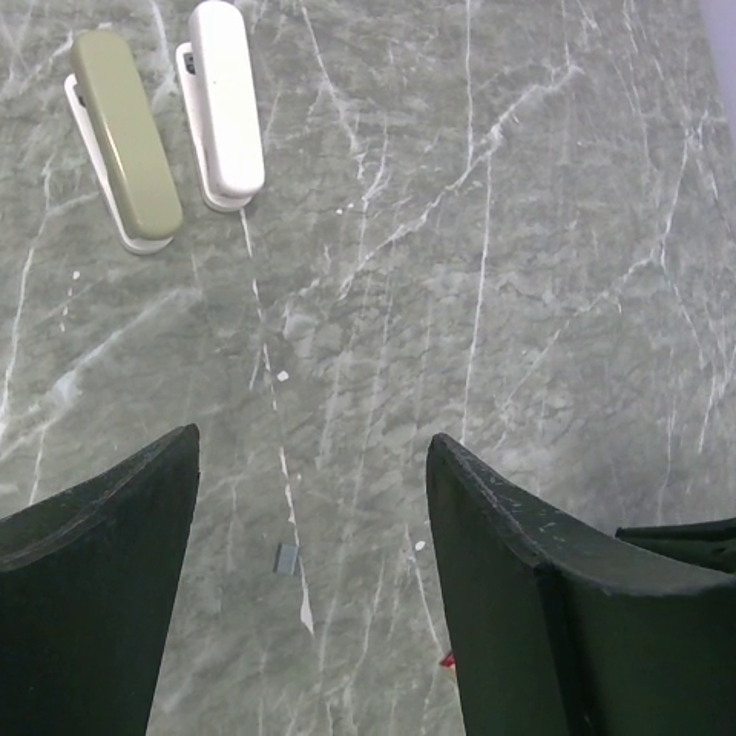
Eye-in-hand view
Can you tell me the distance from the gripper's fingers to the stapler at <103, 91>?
roughly 9.4 in

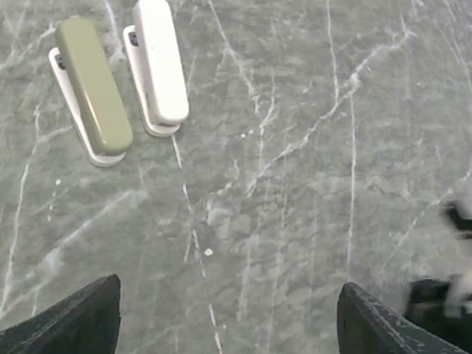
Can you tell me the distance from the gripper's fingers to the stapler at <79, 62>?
roughly 11.5 in

